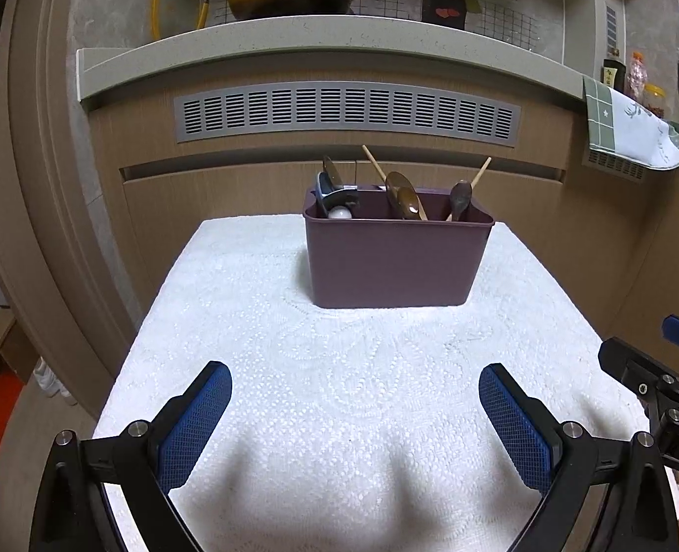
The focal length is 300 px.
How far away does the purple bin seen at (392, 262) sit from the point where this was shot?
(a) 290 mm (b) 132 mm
(a) 290 mm
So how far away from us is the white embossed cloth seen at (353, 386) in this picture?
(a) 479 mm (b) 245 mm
(b) 245 mm
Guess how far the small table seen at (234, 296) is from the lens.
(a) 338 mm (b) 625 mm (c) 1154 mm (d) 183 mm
(a) 338 mm
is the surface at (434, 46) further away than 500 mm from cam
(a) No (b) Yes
(a) No
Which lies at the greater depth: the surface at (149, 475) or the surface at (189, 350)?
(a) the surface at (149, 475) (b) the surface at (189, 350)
(b) the surface at (189, 350)
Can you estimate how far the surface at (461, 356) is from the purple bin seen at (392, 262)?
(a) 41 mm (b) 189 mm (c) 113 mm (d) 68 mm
(c) 113 mm
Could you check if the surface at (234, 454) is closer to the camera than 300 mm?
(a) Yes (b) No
(a) Yes
